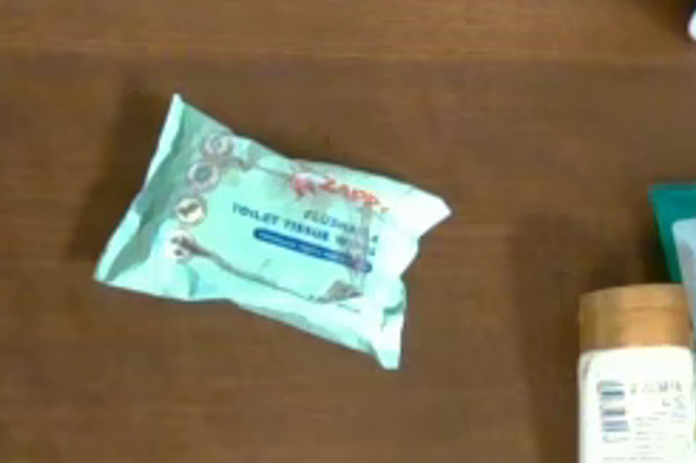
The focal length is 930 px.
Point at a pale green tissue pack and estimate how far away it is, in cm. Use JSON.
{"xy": [271, 231], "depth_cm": 36.7}
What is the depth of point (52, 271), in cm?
38.5
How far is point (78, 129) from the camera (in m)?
0.40
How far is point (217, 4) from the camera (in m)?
0.42
